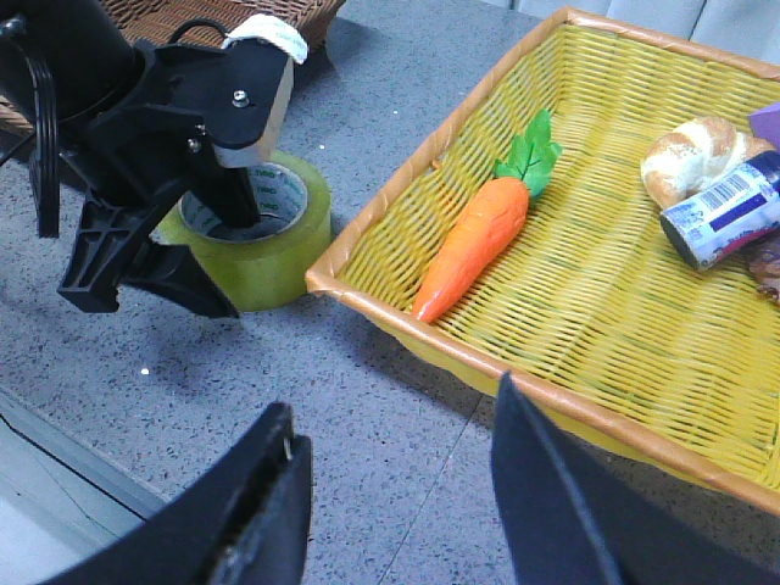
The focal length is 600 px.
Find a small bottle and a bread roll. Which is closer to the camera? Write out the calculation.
Small bottle: pixel (725, 207), depth: about 38.3 cm
Bread roll: pixel (695, 154), depth: about 43.1 cm
Compare the depths: 38.3 < 43.1
Answer: small bottle
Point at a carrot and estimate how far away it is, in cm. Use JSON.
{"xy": [475, 245], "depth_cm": 37.8}
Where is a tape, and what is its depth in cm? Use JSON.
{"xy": [280, 250], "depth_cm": 35.9}
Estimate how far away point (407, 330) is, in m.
0.289
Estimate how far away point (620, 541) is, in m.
0.067
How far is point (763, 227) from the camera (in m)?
0.381
